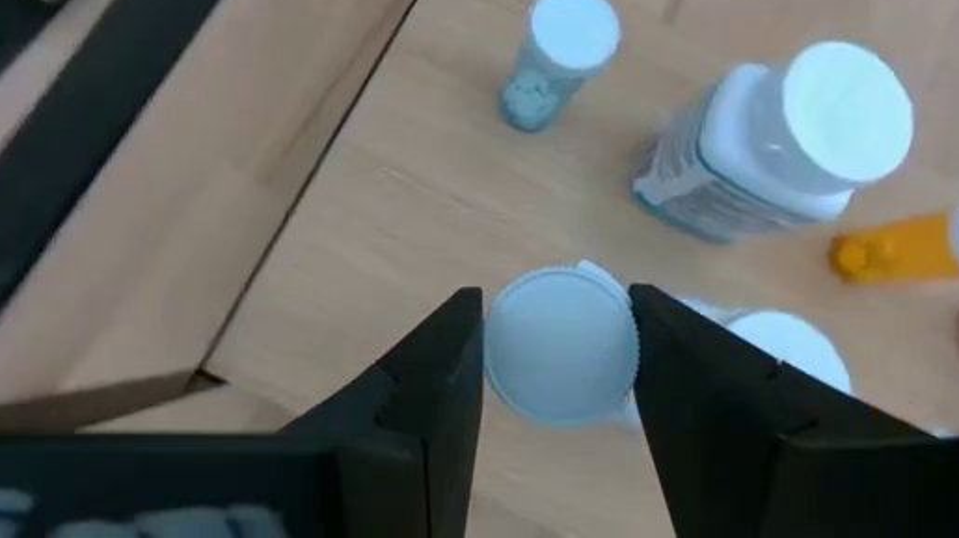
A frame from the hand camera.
The real-world distance between the white bottle located at (796, 134) and the small pale blue bottle located at (568, 51) is approximately 64 mm.
From the image, the width of the white bottle located at (796, 134) is estimated at 51 mm.
